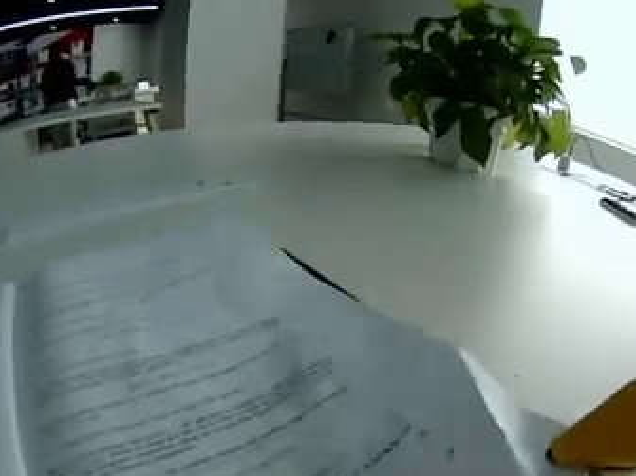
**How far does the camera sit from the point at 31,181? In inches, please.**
20.8 inches

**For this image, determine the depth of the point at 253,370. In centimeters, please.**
16.6 centimeters

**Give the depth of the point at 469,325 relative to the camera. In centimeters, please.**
22.9 centimeters

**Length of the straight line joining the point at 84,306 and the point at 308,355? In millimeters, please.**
131 millimeters

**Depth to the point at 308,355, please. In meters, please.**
0.179 meters

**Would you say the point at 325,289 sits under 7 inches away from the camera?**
No

